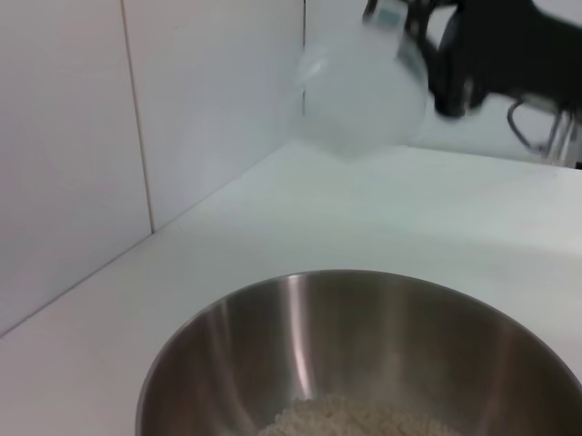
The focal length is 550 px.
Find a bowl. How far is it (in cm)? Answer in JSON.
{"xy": [300, 337], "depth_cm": 38.4}
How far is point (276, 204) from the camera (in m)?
0.674
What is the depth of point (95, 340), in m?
0.452
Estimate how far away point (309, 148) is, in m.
0.853
